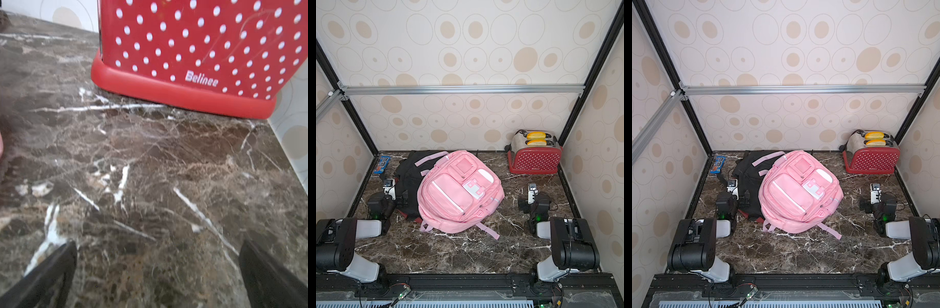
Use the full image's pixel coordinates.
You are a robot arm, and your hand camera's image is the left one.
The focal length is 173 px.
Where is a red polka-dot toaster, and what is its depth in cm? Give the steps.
Position in the image: (206, 48)
Edges: (94, 59), (305, 59)
Size in the image = 305 - 94 = 211 px
Physical size: about 26.6 cm
Depth = focal length * physical size / size in the image = 173 * 26.6 / 211 = 21.8 cm
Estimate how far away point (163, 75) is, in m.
0.225
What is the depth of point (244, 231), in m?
0.181
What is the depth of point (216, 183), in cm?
20.7
